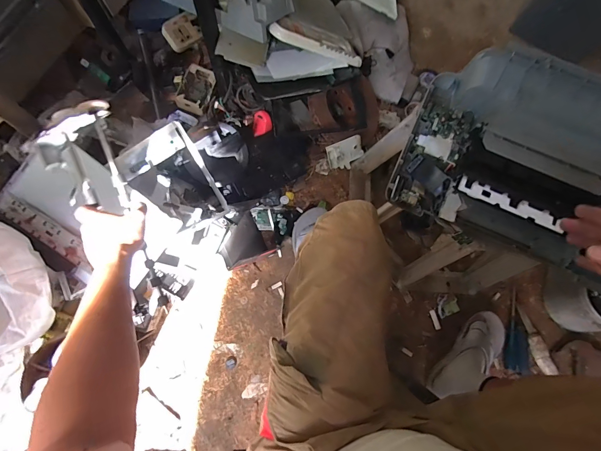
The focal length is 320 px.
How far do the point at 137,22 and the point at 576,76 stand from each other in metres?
1.20

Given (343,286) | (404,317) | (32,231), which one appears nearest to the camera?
(343,286)

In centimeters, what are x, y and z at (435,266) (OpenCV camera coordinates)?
(30.2, 9.2, 72.7)

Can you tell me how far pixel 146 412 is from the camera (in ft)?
2.55

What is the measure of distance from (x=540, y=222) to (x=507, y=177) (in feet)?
0.31

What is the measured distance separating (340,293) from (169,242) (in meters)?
0.47

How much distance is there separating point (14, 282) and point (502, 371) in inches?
44.23

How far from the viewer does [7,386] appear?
0.57 m

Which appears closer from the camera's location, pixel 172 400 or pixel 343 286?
pixel 343 286

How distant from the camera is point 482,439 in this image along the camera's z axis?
17.48 inches

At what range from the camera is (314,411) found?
0.37 meters

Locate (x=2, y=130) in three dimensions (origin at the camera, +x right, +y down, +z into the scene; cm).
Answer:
(-90.2, -28.7, 97.9)

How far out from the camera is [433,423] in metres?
0.39

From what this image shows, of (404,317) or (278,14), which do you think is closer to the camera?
(278,14)

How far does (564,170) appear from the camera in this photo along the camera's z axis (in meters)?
0.55

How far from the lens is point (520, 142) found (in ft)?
1.81

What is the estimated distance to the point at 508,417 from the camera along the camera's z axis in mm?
480

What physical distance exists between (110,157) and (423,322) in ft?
2.72

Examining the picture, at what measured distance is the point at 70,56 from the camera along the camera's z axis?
38.33 inches

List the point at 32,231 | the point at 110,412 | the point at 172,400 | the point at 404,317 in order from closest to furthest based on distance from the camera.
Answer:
the point at 110,412, the point at 32,231, the point at 172,400, the point at 404,317

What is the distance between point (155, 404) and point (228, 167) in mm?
617

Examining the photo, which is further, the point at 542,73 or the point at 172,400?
the point at 172,400

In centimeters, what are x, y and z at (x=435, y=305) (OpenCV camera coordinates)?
(37.8, 22.4, 91.0)
